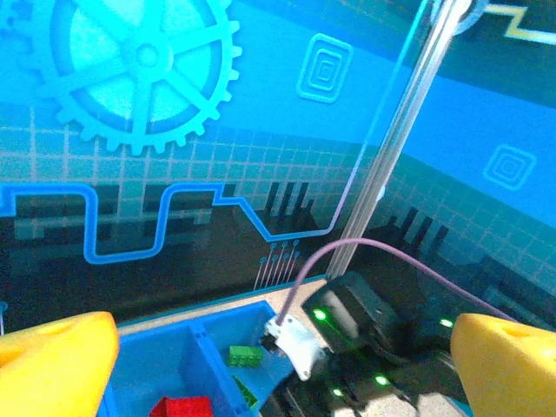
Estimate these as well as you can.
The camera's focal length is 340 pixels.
**Question:** For this image, determine the depth of pixel (389, 342).
**Answer:** 0.316 meters

**Question:** For this image, determine the depth of pixel (112, 301).
**Answer:** 0.630 meters

**Question:** For this image, determine the depth of pixel (535, 37).
**Answer:** 0.625 meters

**Question:** For this image, determine the depth of pixel (178, 327).
**Answer:** 0.543 meters

**Question:** For this image, determine the depth of pixel (324, 361).
**Answer:** 0.383 meters

